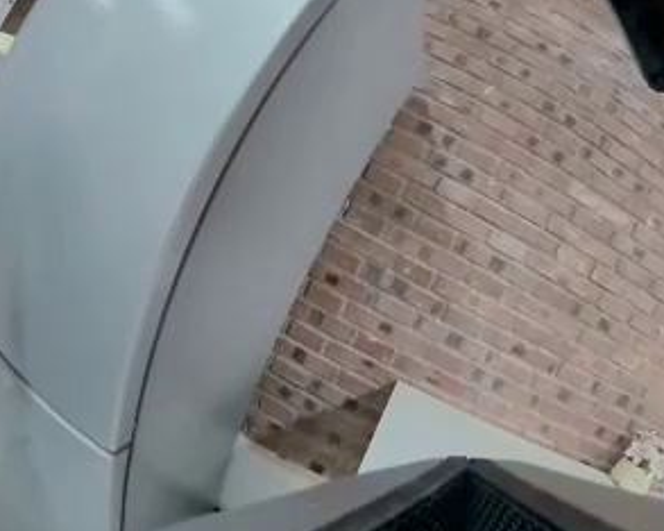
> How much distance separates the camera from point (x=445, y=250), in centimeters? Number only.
86.1
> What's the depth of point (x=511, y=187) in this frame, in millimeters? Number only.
813
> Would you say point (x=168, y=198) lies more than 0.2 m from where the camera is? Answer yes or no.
Yes.
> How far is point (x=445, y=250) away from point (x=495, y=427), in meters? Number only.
0.518
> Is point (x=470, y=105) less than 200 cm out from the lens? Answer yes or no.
Yes.
